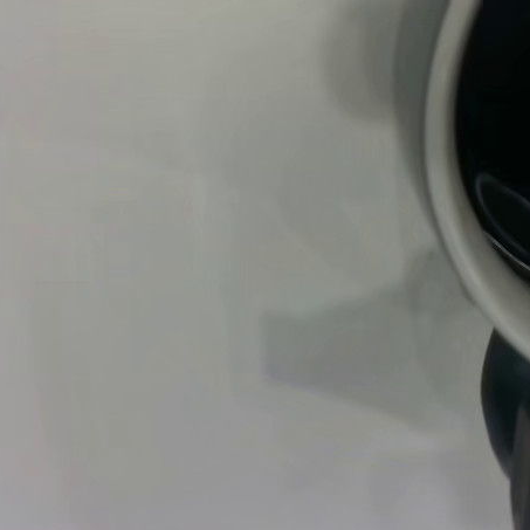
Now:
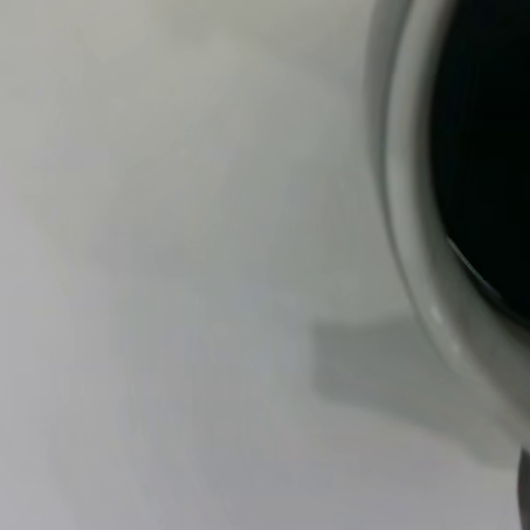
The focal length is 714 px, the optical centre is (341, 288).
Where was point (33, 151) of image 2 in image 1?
out of view
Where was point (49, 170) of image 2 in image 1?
out of view
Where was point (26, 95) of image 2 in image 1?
out of view
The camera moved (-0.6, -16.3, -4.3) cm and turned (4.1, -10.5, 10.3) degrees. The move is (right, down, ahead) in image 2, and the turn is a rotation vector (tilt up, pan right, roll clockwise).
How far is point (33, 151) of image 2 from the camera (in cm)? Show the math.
Match in image 1: out of view, so can't triangulate
Depth ≈ 20.8 cm
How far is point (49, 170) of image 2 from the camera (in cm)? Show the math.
Match in image 1: out of view, so can't triangulate
Depth ≈ 20.9 cm
